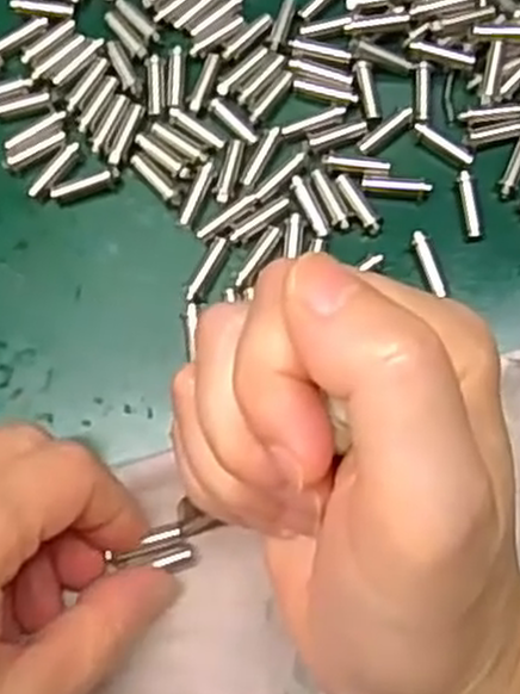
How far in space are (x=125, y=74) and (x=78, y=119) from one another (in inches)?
0.83

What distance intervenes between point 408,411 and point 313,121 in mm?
150

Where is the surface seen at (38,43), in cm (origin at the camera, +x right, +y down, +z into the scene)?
(-7.2, -9.9, 29.0)

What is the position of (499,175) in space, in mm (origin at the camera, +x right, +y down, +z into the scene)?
(73, -52, 271)

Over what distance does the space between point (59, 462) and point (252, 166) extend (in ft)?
0.357

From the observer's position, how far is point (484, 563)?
16.0 centimetres

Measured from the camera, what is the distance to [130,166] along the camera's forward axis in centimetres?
28.0

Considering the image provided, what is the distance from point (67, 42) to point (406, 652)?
21.6cm

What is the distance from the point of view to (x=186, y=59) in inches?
11.22

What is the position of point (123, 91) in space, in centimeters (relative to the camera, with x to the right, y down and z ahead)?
(-4.4, -8.1, 28.5)

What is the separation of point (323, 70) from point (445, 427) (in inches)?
6.45

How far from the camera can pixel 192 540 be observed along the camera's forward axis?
257mm

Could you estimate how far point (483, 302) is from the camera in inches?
10.48

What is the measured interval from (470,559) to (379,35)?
185 millimetres

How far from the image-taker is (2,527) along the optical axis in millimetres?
195

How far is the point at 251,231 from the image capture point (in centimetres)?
27.1

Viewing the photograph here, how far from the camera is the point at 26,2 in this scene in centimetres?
29.4

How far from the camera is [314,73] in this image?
0.279 m
